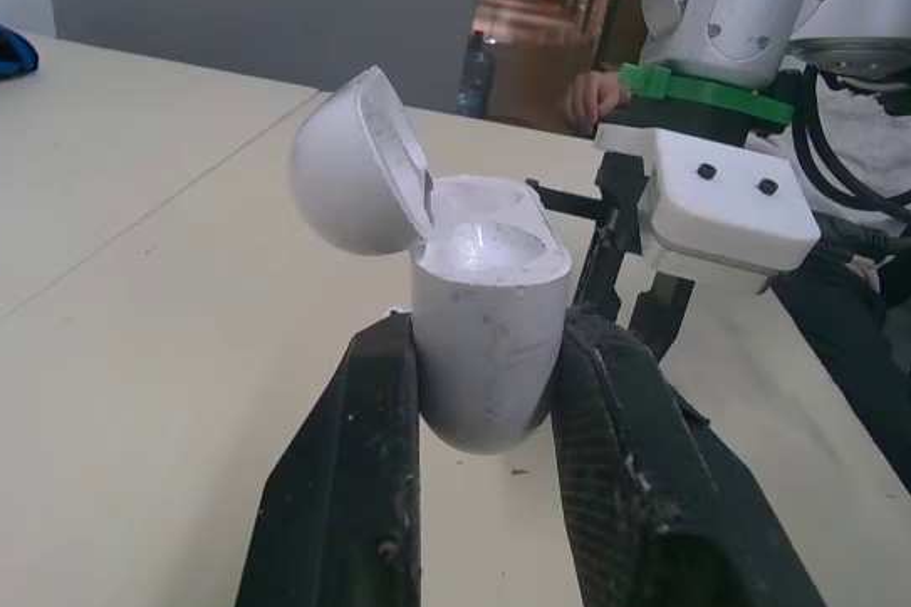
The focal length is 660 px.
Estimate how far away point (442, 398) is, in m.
0.084
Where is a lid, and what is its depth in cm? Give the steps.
Pixel: (359, 168)
Opposite edges: (326, 101), (394, 252)
Size in the image = √((394 − 326)² + (252 − 101)²) = 166 px
True size ≈ 2.1 cm
Depth = focal length × true size ÷ size in the image = 660 × 2.1 ÷ 166 = 8.3 cm
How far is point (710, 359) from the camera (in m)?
0.336
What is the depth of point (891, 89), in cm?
27.2
